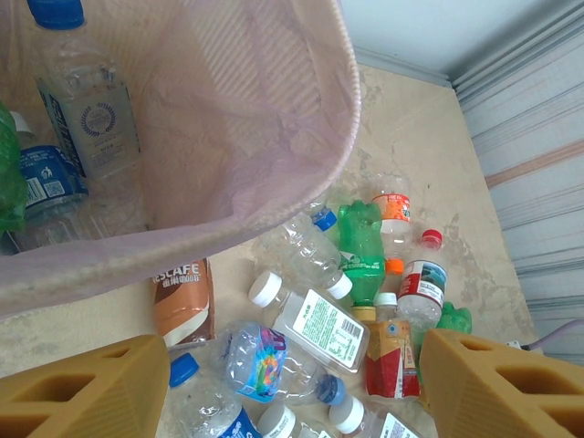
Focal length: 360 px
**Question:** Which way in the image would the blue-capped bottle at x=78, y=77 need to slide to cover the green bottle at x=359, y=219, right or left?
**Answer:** right

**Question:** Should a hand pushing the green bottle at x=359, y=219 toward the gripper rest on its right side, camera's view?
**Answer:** yes

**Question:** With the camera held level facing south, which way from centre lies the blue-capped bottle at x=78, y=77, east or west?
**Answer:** east

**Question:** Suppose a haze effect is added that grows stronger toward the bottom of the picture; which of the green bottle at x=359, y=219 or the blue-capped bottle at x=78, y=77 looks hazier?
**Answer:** the green bottle

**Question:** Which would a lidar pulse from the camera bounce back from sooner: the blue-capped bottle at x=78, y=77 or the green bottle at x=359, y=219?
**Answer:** the blue-capped bottle

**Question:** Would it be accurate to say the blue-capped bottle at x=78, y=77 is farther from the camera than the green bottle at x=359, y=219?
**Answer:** no

